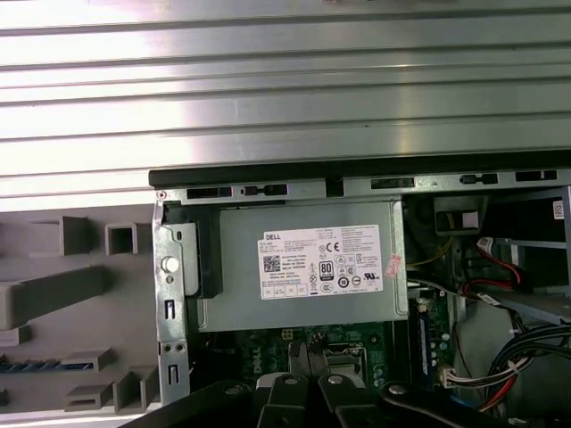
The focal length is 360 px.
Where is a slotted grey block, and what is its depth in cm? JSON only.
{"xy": [90, 397], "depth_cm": 34.2}
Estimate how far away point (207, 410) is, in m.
0.091
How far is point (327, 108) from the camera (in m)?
0.385
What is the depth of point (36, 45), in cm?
38.1
